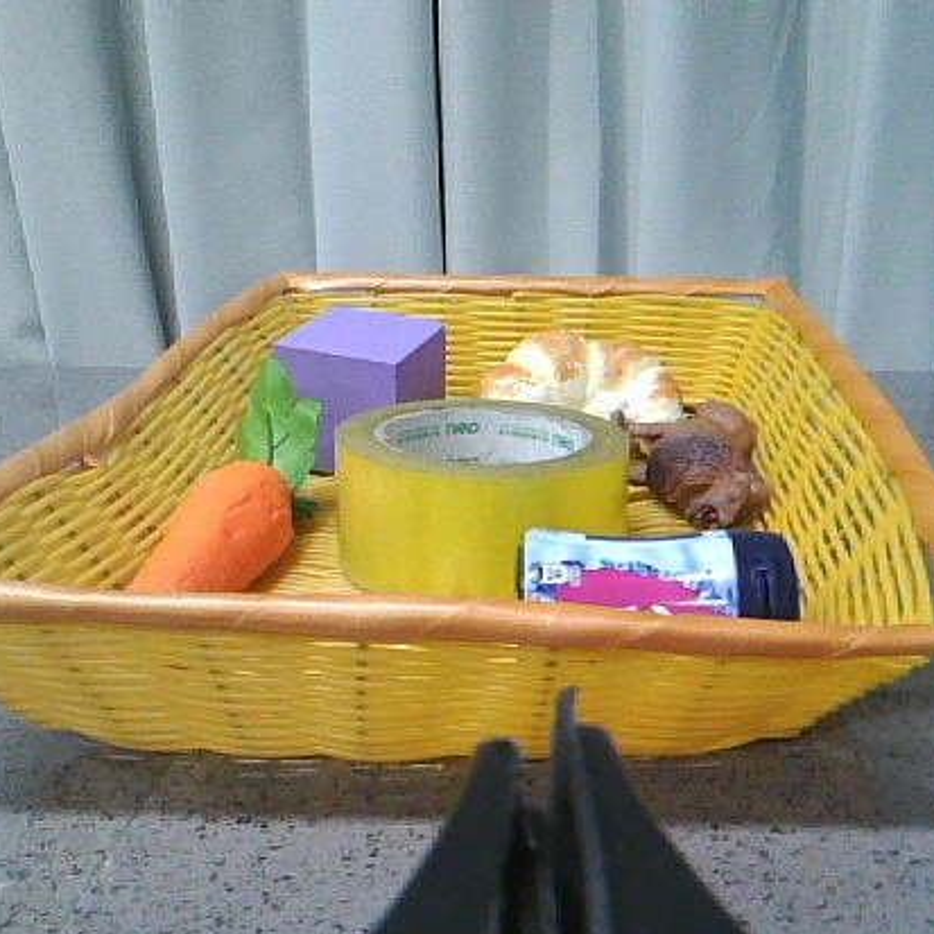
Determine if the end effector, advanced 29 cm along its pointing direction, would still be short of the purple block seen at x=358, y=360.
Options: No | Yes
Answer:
Yes
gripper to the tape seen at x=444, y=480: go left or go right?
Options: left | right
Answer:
left
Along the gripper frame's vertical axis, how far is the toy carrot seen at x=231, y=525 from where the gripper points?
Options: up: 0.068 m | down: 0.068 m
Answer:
down: 0.068 m
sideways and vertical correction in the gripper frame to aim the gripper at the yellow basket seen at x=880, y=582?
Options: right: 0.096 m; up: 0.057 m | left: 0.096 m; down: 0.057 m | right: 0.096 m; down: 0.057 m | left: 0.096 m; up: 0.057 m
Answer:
right: 0.096 m; down: 0.057 m
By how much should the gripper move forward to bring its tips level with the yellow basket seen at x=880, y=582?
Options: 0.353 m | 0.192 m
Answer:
0.192 m
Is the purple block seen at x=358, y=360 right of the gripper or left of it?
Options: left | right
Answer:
left
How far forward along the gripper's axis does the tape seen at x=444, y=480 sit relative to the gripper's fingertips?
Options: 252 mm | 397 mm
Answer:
252 mm
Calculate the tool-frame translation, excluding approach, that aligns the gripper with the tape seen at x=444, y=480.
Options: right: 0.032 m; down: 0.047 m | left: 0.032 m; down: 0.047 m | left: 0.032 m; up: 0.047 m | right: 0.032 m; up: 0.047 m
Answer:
left: 0.032 m; down: 0.047 m
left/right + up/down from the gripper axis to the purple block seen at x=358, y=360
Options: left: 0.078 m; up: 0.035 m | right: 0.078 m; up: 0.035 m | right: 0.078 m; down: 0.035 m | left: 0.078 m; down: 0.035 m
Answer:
left: 0.078 m; down: 0.035 m
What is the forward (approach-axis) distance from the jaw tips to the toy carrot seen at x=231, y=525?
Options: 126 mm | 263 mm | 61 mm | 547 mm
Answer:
263 mm
